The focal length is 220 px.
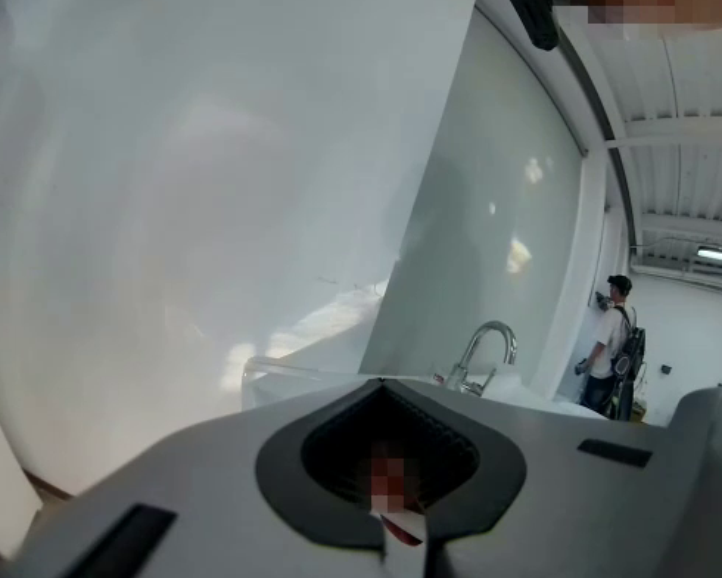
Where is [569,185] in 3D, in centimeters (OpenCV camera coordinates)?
(148.5, -72.9, 110.2)

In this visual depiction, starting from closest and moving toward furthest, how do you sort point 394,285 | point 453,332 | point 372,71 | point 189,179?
point 189,179
point 372,71
point 394,285
point 453,332

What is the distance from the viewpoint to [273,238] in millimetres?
384

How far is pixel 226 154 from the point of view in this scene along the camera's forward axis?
319mm

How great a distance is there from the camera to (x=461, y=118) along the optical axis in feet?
2.125

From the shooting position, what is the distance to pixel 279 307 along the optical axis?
41.5cm

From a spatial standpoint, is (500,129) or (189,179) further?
(500,129)

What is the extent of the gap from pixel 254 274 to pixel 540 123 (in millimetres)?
1616

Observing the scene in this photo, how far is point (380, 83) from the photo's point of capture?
379mm

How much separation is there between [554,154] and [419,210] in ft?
4.056

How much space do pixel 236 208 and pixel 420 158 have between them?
407mm

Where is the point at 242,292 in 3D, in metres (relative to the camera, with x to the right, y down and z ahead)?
(-0.217, 0.009, 0.384)

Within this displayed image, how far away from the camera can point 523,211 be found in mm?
887

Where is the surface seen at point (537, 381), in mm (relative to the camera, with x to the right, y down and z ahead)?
(1305, 720, 1329)

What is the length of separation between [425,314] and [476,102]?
88.9 centimetres

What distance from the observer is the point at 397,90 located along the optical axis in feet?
1.298

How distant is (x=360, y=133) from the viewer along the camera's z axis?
0.394m

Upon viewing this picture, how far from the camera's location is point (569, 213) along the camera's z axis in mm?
1148

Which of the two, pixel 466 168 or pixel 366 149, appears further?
pixel 466 168

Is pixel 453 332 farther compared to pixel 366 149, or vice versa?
pixel 453 332

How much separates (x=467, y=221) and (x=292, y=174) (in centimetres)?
64.4

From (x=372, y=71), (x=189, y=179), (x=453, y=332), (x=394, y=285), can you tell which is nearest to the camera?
(x=189, y=179)

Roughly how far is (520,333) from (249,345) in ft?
4.309
